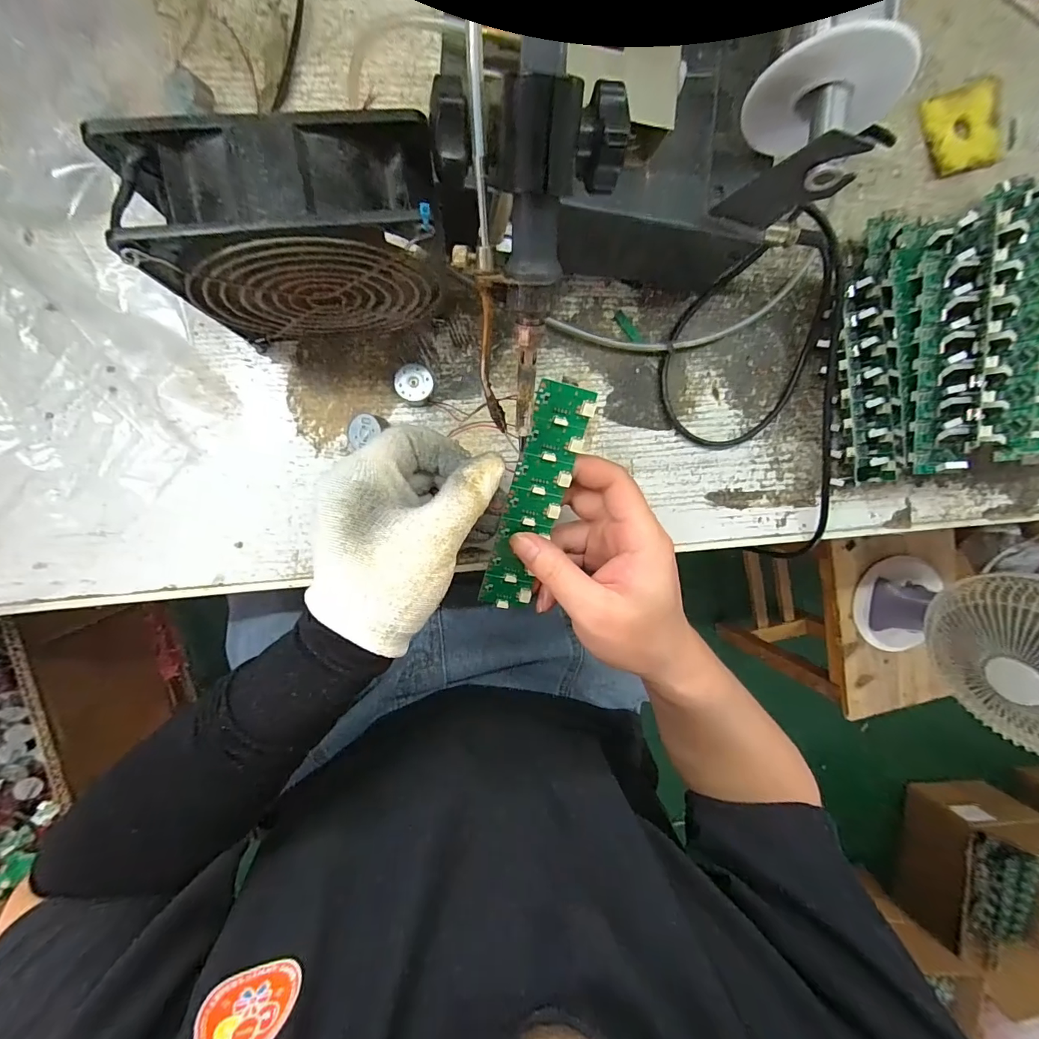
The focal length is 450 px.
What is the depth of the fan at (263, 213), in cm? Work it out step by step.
Endpoints: (105, 240), (440, 224)
Physical size ≈ 16.5 cm
Size in pixels = √((440 − 105)² + (240 − 224)²) = 335 px
Distance = focal length × physical size / size in pixels = 450 × 16.5 / 335 = 22.2 cm
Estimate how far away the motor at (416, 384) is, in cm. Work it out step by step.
Endpoints: (414, 363), (414, 405)
Physical size ≈ 2.7 cm
Size in pixels = 405 − 363 = 42 px
Distance = focal length × physical size / size in pixels = 450 × 2.7 / 42 = 28.9 cm
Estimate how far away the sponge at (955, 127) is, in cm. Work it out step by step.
Endpoints: (955, 89), (976, 170)
Physical size ≈ 6.2 cm
Size in pixels = √((976 − 955)² + (170 − 89)²) = 84 px
Distance = focal length × physical size / size in pixels = 450 × 6.2 / 84 = 33.2 cm
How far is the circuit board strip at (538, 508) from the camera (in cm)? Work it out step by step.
Endpoints: (570, 384), (506, 609)
Physical size ≈ 13.2 cm
Size in pixels = √((570 − 506)² + (609 − 384)²) = 234 px
Distance = focal length × physical size / size in pixels = 450 × 13.2 / 234 = 25.4 cm
